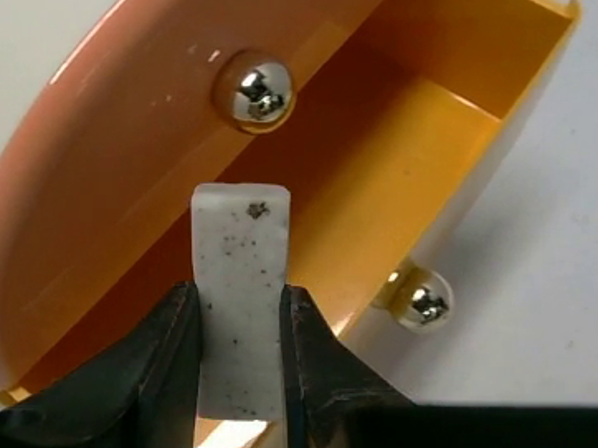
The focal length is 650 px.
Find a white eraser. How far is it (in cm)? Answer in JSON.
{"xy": [238, 217], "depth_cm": 13.8}
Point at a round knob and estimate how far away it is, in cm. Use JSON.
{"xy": [253, 88], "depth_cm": 17.2}
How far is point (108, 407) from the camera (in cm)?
7.9
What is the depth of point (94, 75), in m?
0.140
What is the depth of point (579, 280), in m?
0.363
